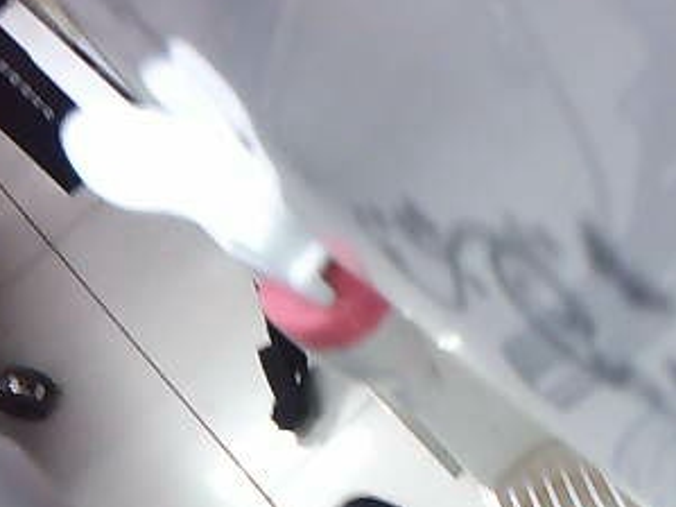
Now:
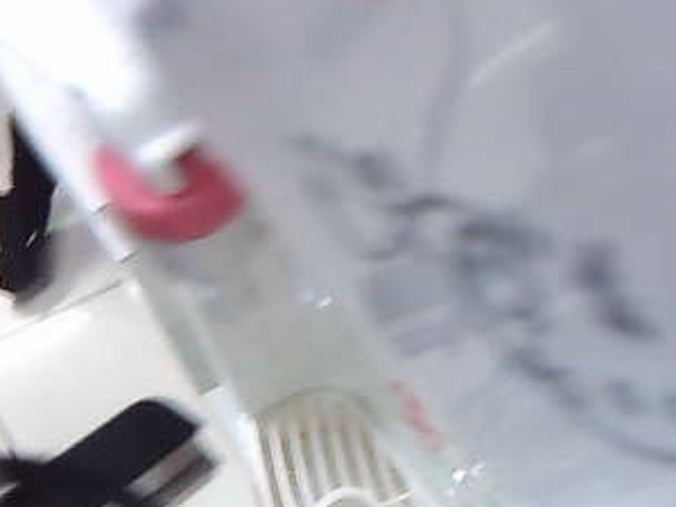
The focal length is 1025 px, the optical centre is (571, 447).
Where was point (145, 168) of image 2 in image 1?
[301, 288]
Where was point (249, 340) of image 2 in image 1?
[468, 417]
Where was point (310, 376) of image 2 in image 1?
[534, 436]
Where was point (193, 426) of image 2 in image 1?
out of view
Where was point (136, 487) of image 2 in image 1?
out of view
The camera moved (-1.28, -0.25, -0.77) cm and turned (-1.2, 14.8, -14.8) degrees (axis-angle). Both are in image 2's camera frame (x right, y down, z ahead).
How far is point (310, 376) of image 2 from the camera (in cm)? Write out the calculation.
In image 1: (534, 436)
Lens distortion: small
Without the rotation = (534, 436) rotated by (1.2, -14.8, 14.8) degrees = (270, 369)
Disparity in x = 270 - 310 = -40 px
Pixels from centre = 270 - 571 = -301 px
Depth = (focal length * move right - pixels from centre * move ahead) / disparity = (1025 * (-1.28) - (-301) * (-0.77)) / (-40) = (-1312 - 231.77) / (-40) = -1543.77 / (-40) = 38.6 cm
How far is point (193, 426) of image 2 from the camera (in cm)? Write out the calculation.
In image 1: out of view, so can't triangulate
Depth ≈ 17.4 cm
